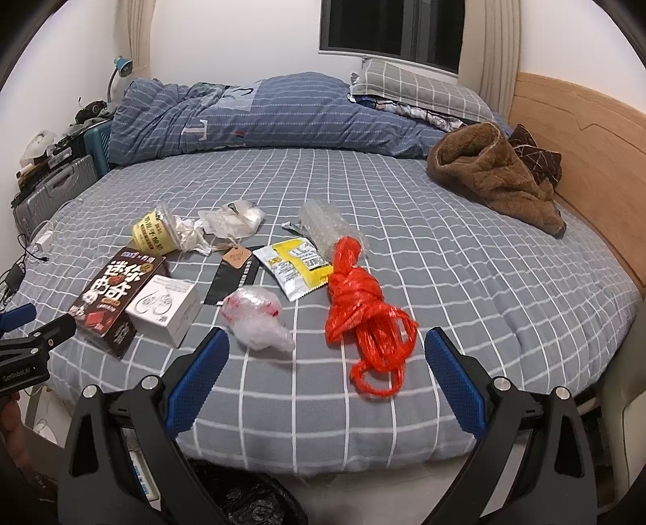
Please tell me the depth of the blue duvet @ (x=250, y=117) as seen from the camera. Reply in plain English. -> 780 millimetres from the camera.
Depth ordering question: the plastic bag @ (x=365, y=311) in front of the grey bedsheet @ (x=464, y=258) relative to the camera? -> Yes.
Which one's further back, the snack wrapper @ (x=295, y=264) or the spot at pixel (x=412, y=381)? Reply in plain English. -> The snack wrapper @ (x=295, y=264) sits farther back.
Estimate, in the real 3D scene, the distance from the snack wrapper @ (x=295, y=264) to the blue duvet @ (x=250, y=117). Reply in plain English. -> Close to 746 millimetres.
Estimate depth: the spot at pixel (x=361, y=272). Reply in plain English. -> Estimated at 281 millimetres.
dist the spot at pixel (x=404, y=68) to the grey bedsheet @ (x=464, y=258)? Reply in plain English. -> ~1195 millimetres
